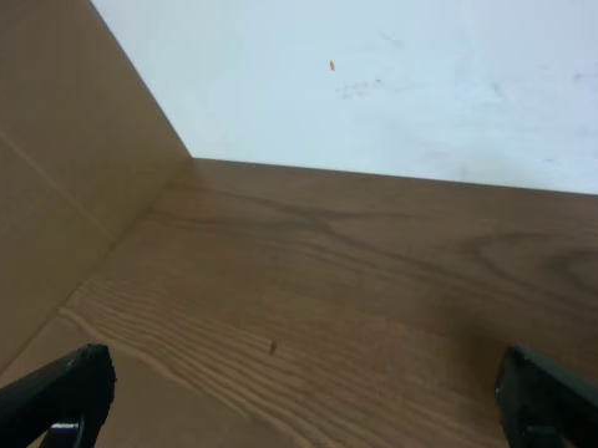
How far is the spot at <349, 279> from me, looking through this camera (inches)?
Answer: roughly 18.6 inches
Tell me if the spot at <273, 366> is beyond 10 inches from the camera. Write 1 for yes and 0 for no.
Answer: 1
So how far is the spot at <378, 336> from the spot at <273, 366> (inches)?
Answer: roughly 4.5 inches
